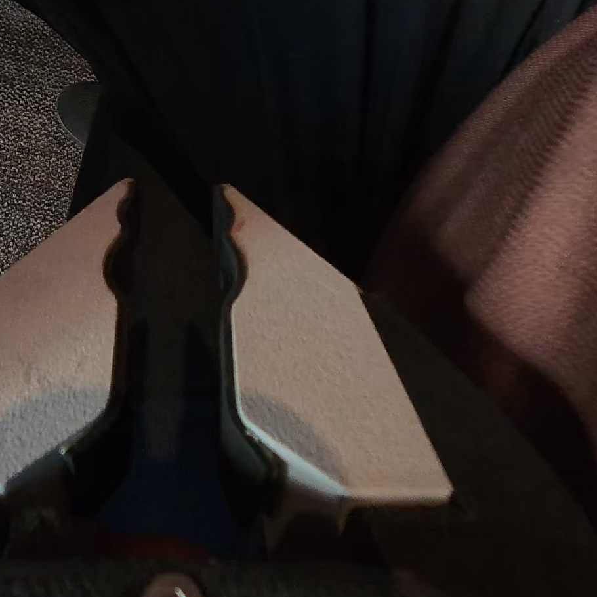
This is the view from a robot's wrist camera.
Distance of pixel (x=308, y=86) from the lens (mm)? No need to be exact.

That's 184 mm.

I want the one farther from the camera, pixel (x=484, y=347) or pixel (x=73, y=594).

Pixel (x=484, y=347) is further.

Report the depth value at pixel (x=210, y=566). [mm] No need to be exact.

Estimated at 56 mm.

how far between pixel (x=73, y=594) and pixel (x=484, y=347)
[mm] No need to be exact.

Just about 86 mm.

